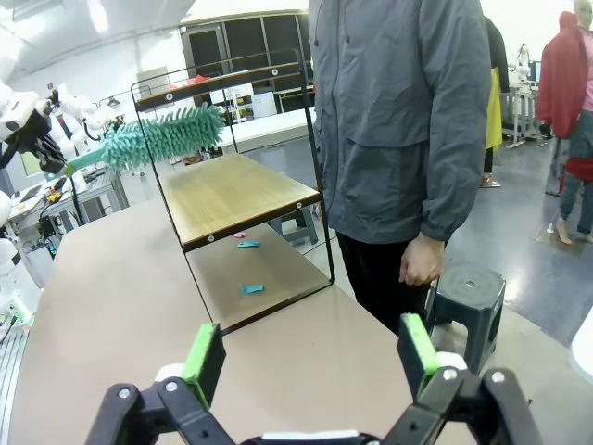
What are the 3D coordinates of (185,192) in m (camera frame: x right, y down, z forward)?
(-0.201, -0.070, 0.580)

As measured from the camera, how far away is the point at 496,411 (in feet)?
0.247

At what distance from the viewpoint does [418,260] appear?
0.561 meters

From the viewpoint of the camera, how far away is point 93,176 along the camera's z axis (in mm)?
2422

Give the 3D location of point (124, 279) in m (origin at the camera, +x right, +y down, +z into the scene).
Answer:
(-0.376, 0.106, 0.659)

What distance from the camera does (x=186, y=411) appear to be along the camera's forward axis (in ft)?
0.277

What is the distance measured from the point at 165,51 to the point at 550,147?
245.65 inches

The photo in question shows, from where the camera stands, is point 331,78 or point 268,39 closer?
point 331,78

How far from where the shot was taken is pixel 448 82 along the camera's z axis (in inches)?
17.17

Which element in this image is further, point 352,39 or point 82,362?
point 352,39

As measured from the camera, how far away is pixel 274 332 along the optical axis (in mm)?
465

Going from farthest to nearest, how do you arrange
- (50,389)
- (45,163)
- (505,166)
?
(505,166) → (45,163) → (50,389)

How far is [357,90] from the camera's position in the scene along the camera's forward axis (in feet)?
1.829

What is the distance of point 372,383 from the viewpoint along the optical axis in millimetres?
359

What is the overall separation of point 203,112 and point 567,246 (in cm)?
205.2

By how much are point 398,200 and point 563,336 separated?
1.168m

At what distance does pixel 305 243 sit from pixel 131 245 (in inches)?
66.98
